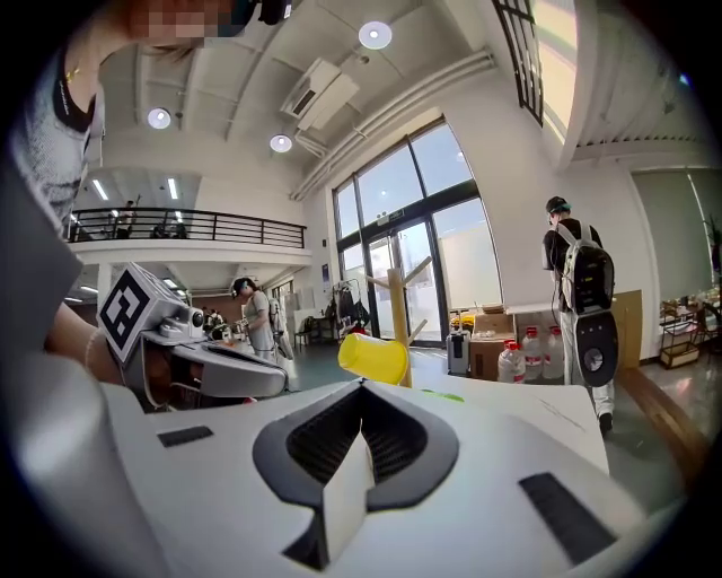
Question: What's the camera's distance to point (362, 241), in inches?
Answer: 151.0 in from the camera.

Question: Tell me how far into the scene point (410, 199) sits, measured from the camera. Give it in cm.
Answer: Depth: 304.3 cm.

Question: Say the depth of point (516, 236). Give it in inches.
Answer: Somewhere near 69.2 in.

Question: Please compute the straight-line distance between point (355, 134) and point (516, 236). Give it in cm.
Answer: About 385.4 cm, straight-line.

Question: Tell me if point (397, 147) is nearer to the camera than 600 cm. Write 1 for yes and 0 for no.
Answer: 1

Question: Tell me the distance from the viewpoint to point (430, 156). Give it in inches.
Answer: About 104.7 in.

